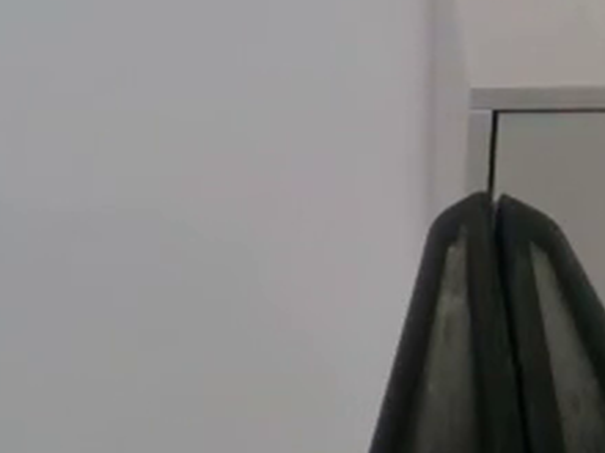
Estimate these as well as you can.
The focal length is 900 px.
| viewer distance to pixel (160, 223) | 65 cm |
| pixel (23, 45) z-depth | 58 cm |
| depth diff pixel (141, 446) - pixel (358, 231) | 15 cm |
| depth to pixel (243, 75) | 58 cm |
